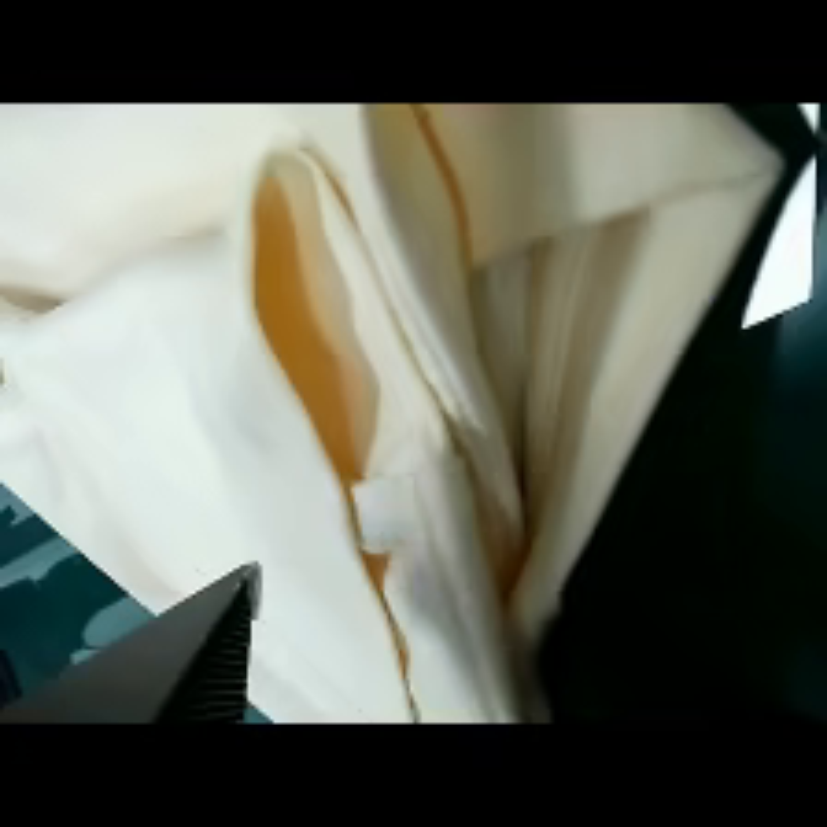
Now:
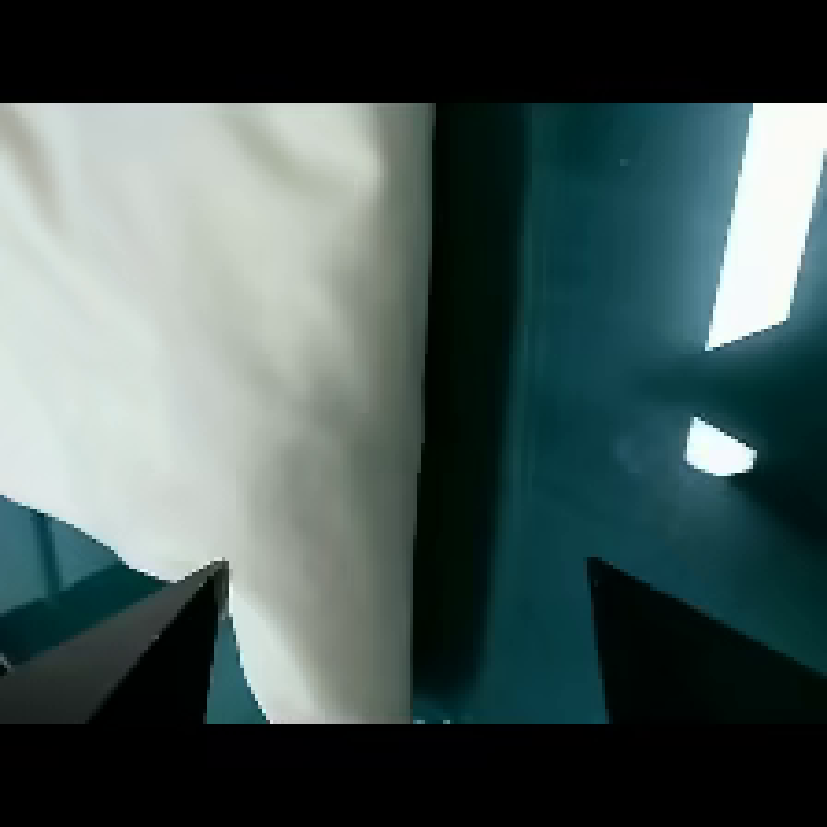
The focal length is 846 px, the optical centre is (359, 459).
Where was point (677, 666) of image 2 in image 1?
on the gripper
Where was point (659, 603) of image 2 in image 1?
on the gripper
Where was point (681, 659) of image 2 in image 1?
on the gripper
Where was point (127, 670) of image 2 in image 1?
on the gripper
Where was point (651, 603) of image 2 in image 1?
on the gripper
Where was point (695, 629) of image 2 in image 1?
on the gripper
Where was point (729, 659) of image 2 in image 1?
on the gripper
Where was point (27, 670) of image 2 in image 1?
on the gripper
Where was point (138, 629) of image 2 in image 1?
on the gripper
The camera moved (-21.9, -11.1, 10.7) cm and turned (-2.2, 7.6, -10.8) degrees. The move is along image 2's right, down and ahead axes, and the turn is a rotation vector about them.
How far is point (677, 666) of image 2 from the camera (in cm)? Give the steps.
Match in image 1: it moves with the camera, so can't triangulate
Depth: about 12.5 cm
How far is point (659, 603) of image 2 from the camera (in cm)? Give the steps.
Match in image 1: it moves with the camera, so can't triangulate
Depth: about 14.2 cm
